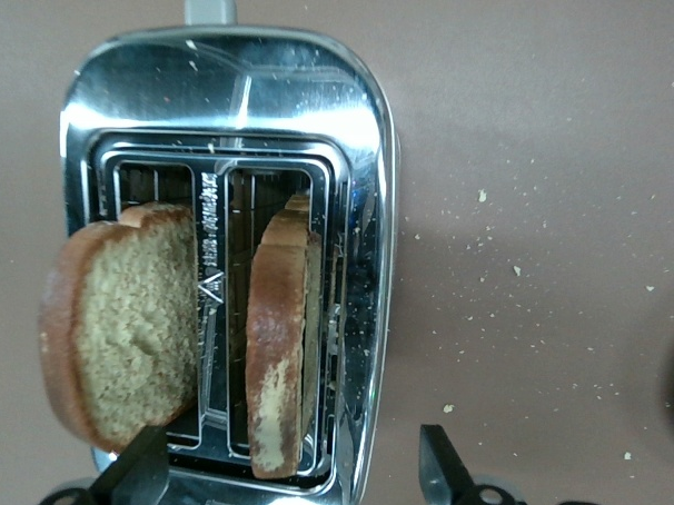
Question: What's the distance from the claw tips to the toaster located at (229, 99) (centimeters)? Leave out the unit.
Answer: 13.3

